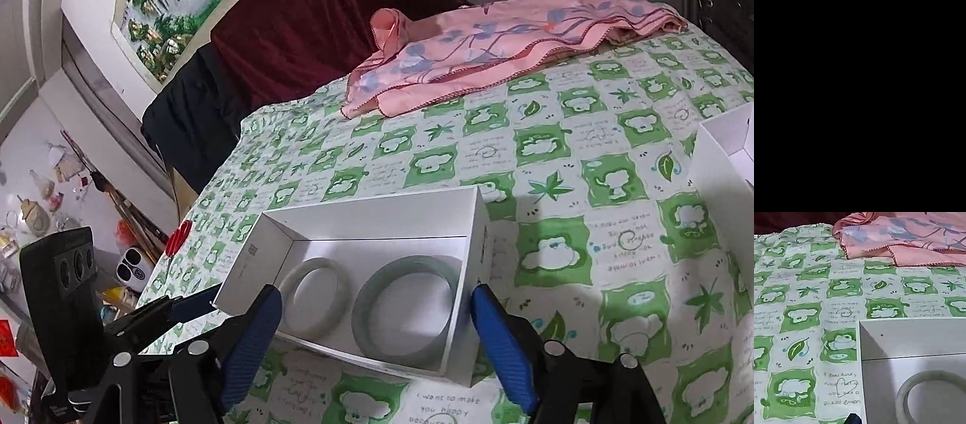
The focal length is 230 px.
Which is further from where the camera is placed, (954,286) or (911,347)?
(954,286)

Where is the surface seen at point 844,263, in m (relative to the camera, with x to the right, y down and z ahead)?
(-0.026, -0.081, 0.330)

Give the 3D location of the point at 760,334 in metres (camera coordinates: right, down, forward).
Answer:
(-0.109, 0.012, 0.228)

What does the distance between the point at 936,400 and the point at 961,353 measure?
0.187 feet

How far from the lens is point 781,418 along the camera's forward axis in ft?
0.507

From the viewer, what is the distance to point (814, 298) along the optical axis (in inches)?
10.55

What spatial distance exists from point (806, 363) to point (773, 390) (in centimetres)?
3.8

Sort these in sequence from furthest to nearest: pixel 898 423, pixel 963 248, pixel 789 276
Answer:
pixel 963 248
pixel 789 276
pixel 898 423

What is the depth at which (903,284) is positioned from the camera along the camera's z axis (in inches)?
11.29

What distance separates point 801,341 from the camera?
216 mm

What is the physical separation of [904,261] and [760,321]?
0.209 m

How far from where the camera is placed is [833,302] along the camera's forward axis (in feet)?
0.856

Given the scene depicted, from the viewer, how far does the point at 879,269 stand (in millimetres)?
313

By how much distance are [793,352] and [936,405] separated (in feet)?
0.444

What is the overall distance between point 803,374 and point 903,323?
0.307ft

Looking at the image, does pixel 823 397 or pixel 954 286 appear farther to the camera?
pixel 954 286

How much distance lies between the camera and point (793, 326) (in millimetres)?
234

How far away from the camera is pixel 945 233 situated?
0.402m

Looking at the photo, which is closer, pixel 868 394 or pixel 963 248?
pixel 868 394

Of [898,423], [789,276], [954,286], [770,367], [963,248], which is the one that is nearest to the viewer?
[898,423]

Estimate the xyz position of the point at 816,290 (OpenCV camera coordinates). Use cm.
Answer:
(-5.6, -3.5, 28.1)

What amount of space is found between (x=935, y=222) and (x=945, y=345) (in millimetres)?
420

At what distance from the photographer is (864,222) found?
44.6 cm
